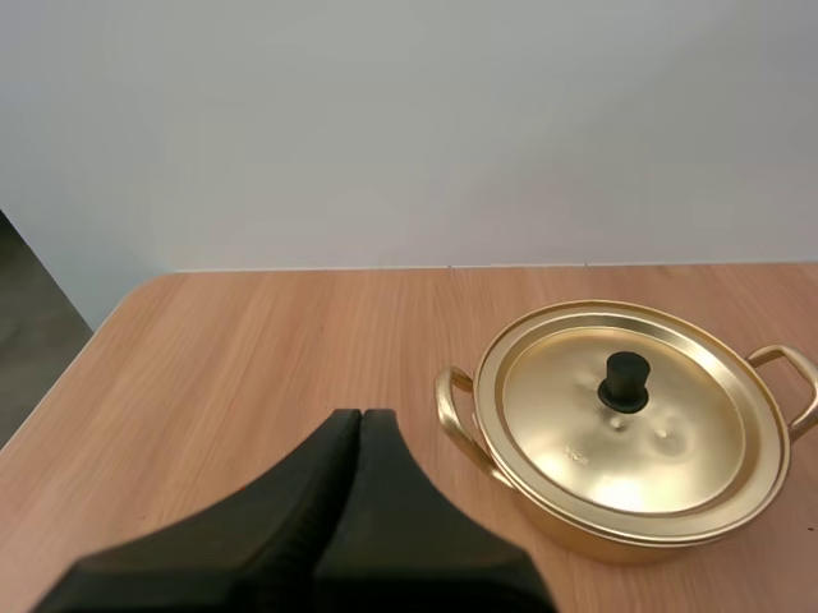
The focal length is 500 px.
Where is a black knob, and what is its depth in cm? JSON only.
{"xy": [623, 390], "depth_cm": 27.3}
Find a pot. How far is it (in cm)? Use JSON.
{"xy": [637, 439], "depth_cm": 26.6}
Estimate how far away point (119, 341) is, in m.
0.464
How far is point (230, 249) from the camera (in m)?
0.524
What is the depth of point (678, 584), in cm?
27.7
